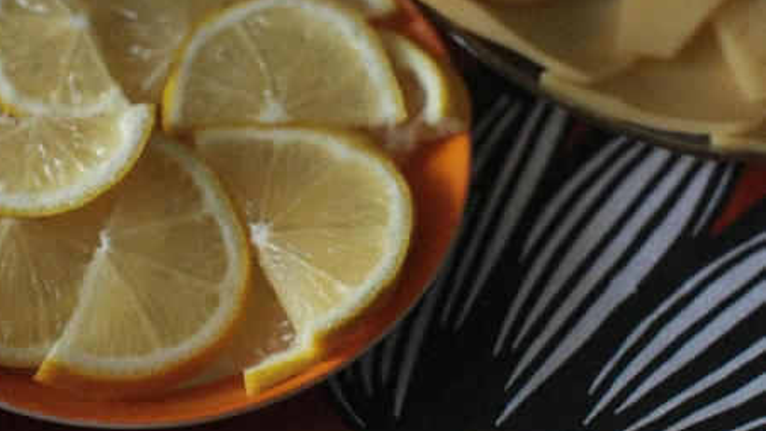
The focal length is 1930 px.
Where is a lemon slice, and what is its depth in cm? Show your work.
Pixel: (158, 279)
Edge pixels: (111, 394), (206, 167)
Apparent size = √((206 − 111)² + (394 − 167)²) = 246 px
Real size ≈ 5.5 cm
Depth = focal length × real size / apparent size = 1930 × 5.5 / 246 = 43.2 cm
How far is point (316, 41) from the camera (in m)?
0.475
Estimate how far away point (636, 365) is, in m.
0.458
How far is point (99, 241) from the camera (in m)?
0.438
